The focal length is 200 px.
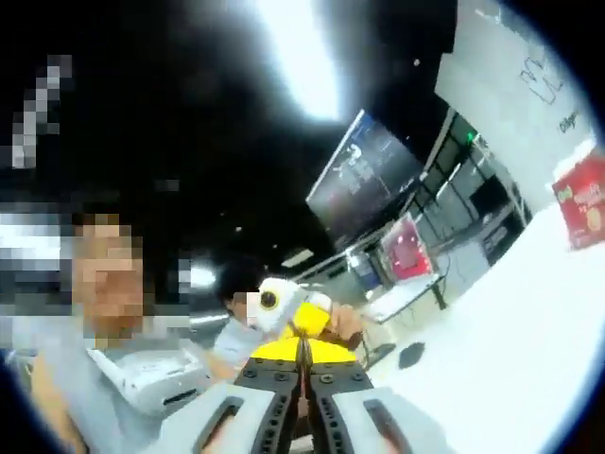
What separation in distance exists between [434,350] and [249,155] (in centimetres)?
227.1

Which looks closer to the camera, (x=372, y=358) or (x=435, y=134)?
(x=372, y=358)

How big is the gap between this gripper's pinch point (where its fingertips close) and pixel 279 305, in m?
0.138

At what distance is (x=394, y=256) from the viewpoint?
2.729ft

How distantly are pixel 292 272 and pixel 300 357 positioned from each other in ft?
15.111

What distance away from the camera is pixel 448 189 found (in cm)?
346.0

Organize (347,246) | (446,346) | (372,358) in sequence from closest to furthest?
1. (446,346)
2. (372,358)
3. (347,246)

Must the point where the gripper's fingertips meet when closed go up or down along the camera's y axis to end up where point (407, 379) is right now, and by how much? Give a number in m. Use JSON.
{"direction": "down", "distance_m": 0.242}

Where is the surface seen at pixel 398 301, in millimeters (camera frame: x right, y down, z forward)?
(326, 199, 612)

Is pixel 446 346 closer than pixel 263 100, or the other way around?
pixel 446 346

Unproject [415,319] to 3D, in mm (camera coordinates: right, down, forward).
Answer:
(454, 307, 678)

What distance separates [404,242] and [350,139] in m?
0.468

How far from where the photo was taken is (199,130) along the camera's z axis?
1459 millimetres

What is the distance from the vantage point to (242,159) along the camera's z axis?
203.2 centimetres

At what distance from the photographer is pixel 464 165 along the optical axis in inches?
106.50

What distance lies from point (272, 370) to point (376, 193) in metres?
0.749

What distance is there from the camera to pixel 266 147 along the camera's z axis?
2020 millimetres

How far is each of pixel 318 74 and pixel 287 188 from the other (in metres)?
1.684

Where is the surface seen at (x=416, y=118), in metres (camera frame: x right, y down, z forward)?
(1.768, -1.951, 2.311)

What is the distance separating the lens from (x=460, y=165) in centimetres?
278.5

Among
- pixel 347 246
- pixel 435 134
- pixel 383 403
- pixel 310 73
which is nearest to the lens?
pixel 383 403

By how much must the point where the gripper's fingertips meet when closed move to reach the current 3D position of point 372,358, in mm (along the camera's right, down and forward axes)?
(215, 322, 419)

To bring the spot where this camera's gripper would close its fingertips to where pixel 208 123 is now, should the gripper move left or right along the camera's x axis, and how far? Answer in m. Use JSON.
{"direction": "left", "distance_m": 0.878}

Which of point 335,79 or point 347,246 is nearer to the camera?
point 347,246

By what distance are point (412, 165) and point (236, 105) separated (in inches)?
63.35

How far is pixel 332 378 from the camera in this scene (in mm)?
69

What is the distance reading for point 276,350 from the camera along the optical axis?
9.6cm
